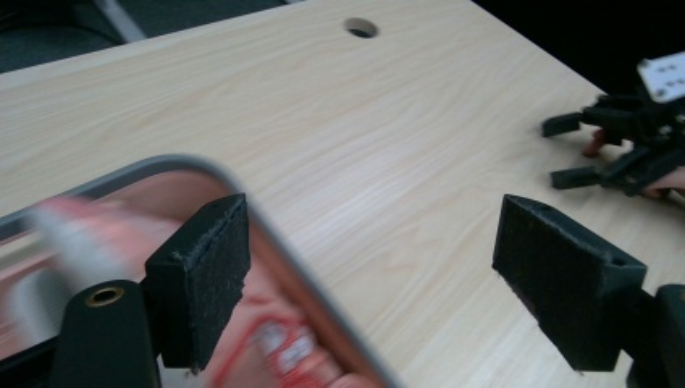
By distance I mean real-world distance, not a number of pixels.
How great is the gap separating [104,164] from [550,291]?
327 mm

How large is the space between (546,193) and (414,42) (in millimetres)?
266

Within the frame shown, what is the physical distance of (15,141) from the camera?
0.937 feet

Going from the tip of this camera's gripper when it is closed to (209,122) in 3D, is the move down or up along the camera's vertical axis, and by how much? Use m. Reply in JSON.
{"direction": "up", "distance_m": 0.077}

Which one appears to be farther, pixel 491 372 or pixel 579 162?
pixel 579 162

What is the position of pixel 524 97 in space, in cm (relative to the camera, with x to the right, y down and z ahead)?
(24.4, -13.0, 47.0)

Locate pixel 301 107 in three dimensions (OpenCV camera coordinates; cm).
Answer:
(-4.4, -9.2, 37.2)

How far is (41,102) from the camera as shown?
0.310 metres

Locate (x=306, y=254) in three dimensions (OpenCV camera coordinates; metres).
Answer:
(-0.029, 0.048, 0.282)

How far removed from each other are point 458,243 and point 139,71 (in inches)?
13.97

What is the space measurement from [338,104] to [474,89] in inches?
7.61

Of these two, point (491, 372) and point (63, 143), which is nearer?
point (491, 372)

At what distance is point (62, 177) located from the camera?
0.277m

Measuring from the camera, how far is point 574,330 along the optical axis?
72 mm

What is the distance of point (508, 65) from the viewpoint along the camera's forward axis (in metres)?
0.507

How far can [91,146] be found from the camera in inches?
11.68

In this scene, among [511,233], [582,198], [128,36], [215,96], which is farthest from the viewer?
[128,36]

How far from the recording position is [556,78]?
0.517 metres

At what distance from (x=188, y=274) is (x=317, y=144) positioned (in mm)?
292

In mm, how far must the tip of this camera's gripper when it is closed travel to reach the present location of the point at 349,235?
187

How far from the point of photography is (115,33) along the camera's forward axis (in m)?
1.287

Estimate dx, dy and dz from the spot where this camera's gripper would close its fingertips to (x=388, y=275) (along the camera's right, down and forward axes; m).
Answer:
(0.028, 0.059, 0.172)

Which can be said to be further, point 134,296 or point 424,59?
point 424,59

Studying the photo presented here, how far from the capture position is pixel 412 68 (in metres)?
0.453

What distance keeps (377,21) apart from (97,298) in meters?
0.515

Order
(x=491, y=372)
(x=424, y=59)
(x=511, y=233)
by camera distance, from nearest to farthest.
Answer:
(x=511, y=233)
(x=491, y=372)
(x=424, y=59)

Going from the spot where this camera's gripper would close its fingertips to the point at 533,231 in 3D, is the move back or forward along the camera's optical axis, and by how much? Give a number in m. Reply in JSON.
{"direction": "back", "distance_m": 0.030}
